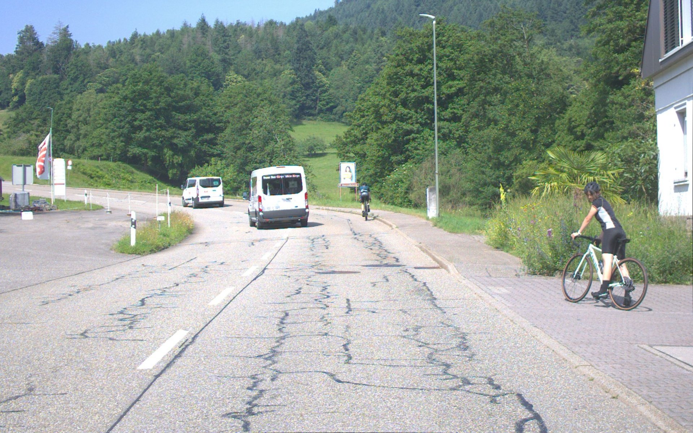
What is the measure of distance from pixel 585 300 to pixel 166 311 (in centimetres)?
570

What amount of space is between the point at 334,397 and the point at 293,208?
3849 cm

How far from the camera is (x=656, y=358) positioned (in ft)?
36.4

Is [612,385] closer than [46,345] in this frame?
Yes

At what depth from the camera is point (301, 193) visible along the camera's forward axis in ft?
156

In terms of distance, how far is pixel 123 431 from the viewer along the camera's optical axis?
25.6 feet

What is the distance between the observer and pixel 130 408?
28.3 feet

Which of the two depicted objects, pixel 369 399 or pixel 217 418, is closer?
pixel 217 418

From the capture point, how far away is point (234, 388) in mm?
9490

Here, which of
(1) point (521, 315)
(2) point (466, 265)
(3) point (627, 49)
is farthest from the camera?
(3) point (627, 49)

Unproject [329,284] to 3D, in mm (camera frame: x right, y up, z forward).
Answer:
(-219, -1100, 18849)

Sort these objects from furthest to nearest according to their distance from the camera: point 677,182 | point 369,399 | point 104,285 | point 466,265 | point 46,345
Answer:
point 677,182 > point 466,265 > point 104,285 > point 46,345 > point 369,399

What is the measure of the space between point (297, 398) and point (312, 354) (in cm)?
223

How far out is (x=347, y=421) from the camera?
8097 mm

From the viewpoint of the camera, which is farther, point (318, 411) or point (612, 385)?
point (612, 385)

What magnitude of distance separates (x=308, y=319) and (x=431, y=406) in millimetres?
5472

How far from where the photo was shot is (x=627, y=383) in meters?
9.64

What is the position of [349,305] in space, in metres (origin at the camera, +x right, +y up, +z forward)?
(0.07, -1.18, 15.70)

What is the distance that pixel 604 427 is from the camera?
791 centimetres

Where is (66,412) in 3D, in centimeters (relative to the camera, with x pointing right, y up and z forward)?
(-190, -137, 850)

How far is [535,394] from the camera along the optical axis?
923 cm

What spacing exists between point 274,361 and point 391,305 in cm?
497

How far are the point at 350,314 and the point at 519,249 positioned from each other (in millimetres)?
12553
